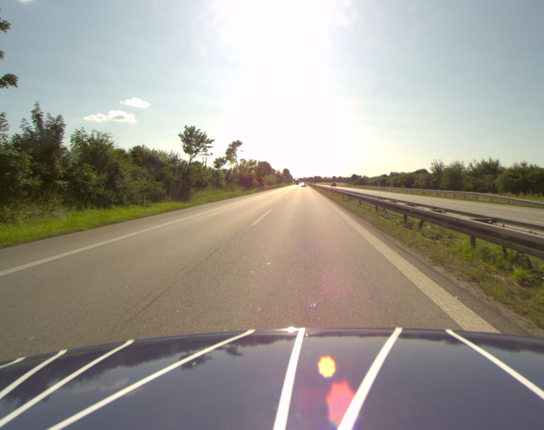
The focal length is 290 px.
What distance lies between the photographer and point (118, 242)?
9376mm

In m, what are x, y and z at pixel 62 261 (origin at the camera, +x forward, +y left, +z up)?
(7.33, 4.76, -1.01)

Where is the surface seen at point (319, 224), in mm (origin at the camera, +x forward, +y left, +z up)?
(11052, -1895, -339)

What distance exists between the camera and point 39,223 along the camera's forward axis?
43.6 feet

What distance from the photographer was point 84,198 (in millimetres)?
17500

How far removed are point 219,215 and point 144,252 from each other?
26.2ft

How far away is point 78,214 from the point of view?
15.9m

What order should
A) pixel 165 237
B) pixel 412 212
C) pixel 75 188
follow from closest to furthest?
pixel 412 212 < pixel 165 237 < pixel 75 188

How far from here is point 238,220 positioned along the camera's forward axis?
520 inches

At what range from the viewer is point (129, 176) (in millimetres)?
21947

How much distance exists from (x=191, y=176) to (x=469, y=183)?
39433 millimetres

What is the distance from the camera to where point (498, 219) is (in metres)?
11.8

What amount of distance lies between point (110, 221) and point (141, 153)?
18.8 meters

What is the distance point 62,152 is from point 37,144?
1.05m

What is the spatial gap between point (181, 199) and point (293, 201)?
11.5 m

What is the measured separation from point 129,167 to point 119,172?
2674 millimetres

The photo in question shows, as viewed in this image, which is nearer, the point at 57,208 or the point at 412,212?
the point at 412,212

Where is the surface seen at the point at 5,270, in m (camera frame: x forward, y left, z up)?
(6.84, 5.54, -1.10)

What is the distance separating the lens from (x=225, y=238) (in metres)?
9.09

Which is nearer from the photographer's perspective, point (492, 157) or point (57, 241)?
point (57, 241)

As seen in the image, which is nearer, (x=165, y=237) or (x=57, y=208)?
(x=165, y=237)

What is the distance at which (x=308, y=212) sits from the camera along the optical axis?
1515 centimetres

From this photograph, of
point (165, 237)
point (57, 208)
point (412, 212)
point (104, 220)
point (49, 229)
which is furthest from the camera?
point (104, 220)
